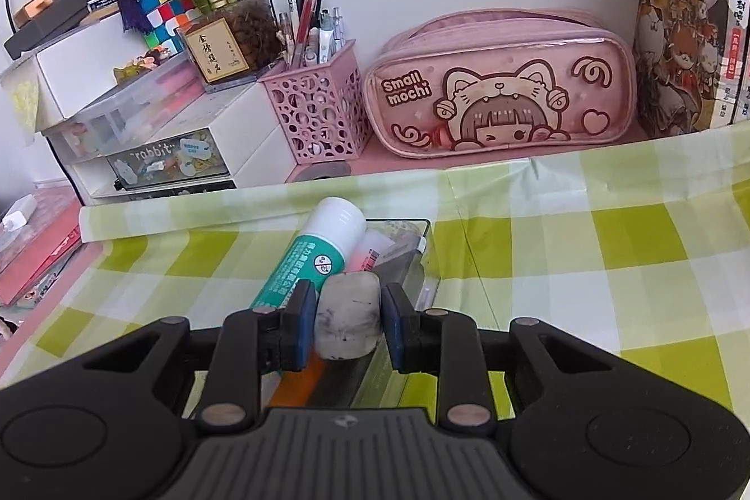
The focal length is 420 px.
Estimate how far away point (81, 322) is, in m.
0.313
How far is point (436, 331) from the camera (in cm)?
9.8
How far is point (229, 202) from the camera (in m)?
0.332
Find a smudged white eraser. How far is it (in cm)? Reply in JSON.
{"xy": [346, 327], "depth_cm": 13.1}
